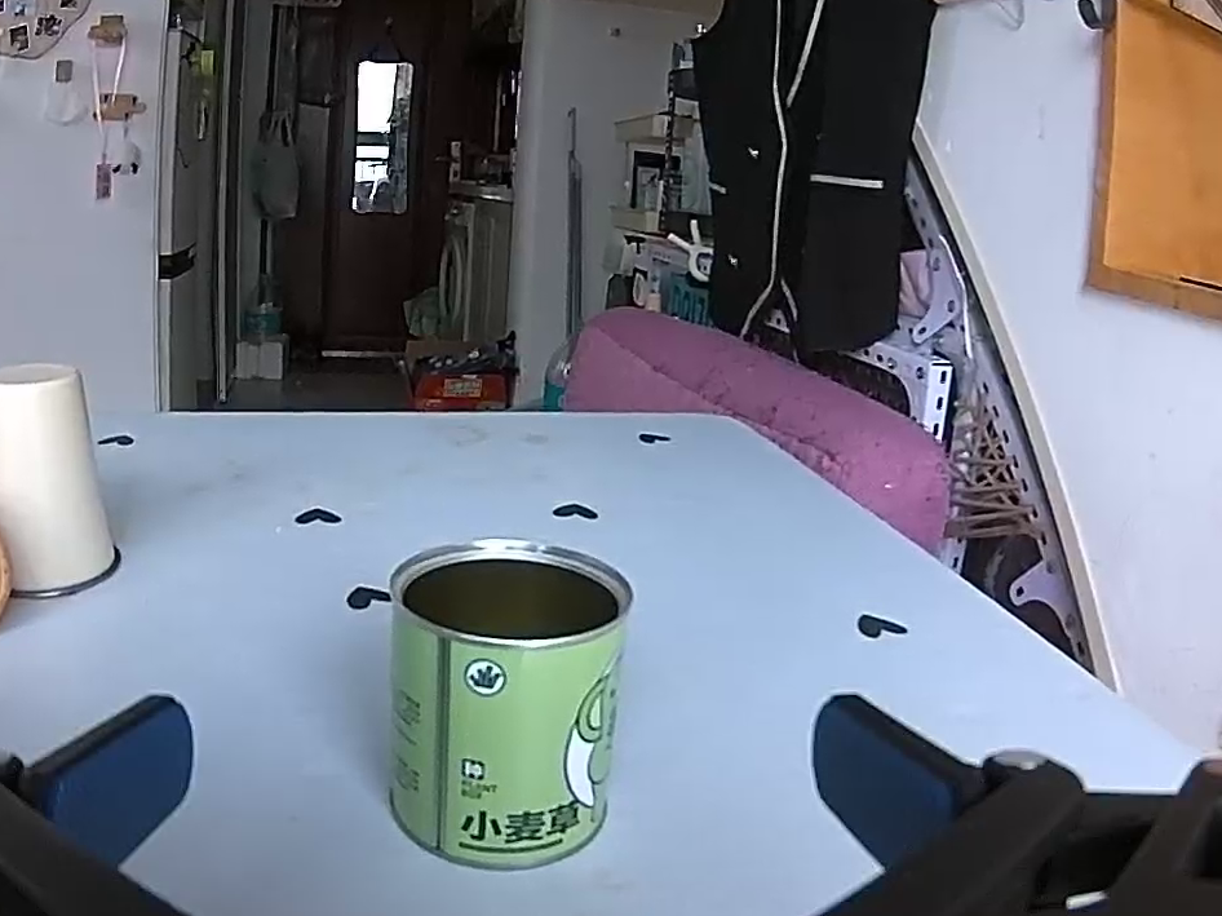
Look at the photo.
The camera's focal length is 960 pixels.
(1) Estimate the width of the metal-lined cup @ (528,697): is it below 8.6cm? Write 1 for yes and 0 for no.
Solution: 1
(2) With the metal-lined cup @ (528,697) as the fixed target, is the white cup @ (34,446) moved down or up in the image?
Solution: Down.
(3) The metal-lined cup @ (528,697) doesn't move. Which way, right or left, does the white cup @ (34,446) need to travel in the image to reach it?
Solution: Right.
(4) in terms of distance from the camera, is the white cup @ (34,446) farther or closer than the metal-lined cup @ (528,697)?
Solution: Farther.
